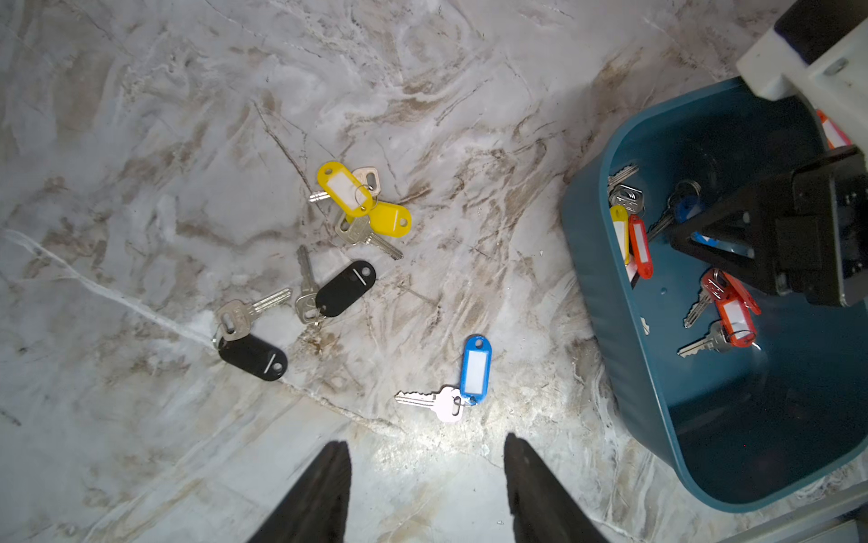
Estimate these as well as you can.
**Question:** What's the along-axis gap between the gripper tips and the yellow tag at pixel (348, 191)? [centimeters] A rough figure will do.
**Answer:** ~16 centimeters

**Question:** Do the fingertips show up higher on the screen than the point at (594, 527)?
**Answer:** yes

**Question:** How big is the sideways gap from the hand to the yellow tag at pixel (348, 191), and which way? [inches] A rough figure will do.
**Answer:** 2 inches left

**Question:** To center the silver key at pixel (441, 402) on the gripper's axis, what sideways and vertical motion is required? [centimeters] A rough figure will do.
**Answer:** 1 centimeter right; 9 centimeters down

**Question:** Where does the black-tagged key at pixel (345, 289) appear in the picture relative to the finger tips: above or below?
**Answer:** above

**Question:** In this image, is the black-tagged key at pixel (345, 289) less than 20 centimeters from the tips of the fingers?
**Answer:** yes

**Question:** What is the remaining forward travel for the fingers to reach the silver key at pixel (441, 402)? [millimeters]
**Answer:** ~108 millimeters

